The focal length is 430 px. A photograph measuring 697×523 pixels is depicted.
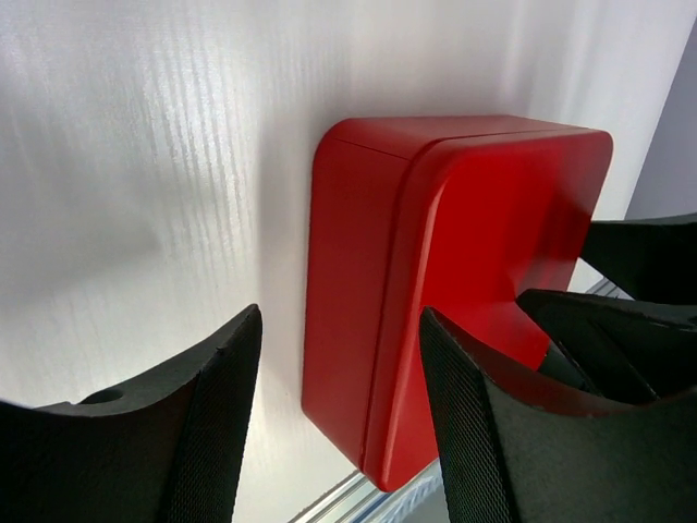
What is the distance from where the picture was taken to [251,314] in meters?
0.13

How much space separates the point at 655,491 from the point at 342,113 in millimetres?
180

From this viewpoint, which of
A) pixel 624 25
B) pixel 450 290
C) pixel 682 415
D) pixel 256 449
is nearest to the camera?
pixel 682 415

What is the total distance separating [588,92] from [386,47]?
247 mm

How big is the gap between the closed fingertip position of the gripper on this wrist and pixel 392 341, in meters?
0.03

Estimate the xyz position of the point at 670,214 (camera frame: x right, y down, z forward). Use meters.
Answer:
(0.470, -0.073, 0.619)

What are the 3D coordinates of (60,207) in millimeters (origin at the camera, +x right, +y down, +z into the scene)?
(-91, -18, 133)

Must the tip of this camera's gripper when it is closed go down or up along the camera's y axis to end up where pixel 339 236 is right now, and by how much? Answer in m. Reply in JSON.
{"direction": "up", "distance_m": 0.030}

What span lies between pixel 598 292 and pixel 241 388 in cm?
63.3

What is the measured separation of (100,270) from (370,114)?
0.14 metres

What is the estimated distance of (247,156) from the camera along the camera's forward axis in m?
0.17

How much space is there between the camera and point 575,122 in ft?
1.18

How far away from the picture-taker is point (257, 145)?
17.1cm

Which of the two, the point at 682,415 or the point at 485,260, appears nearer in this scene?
the point at 682,415

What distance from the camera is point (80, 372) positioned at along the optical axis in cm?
15.7

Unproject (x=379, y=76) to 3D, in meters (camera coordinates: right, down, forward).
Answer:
(0.014, -0.088, 0.200)

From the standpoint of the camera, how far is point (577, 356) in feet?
0.74

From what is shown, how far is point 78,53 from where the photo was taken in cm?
12.2

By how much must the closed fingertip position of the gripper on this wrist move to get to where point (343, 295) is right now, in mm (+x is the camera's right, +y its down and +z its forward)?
(1, -4, 44)

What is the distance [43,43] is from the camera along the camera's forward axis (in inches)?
4.58

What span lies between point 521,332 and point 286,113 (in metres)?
0.19

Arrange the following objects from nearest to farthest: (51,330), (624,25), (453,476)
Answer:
(453,476)
(51,330)
(624,25)

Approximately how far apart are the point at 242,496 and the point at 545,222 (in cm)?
23.1

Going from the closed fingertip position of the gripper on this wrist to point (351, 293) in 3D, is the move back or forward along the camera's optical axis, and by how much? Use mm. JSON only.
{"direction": "forward", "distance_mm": 39}

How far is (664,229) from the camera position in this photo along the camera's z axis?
0.27m

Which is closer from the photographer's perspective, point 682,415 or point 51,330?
point 682,415

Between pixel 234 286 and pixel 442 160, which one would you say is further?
pixel 234 286
